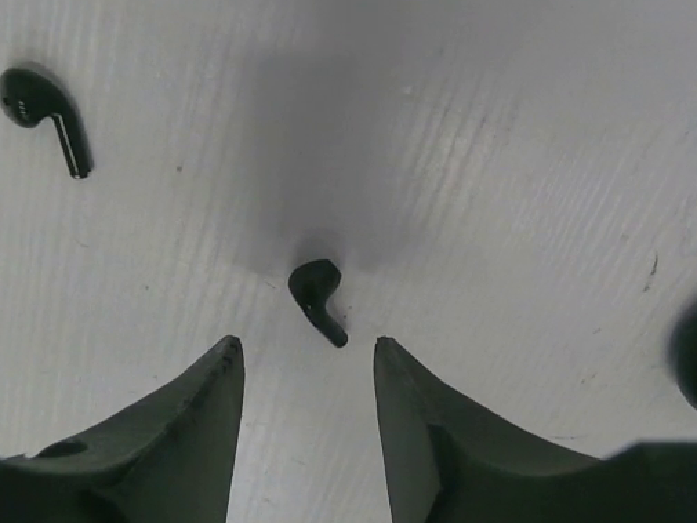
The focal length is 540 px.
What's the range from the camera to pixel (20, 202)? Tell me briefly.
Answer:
6.2 in or so.
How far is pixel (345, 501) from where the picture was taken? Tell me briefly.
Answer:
Depth: 8.4 in.
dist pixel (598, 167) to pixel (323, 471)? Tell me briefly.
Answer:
Around 5.7 in, point to point.
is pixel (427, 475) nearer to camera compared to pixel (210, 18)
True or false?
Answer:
True
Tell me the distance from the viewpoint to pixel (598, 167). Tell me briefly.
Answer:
I'd estimate 6.3 in.
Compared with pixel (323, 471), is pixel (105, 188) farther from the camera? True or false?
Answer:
False
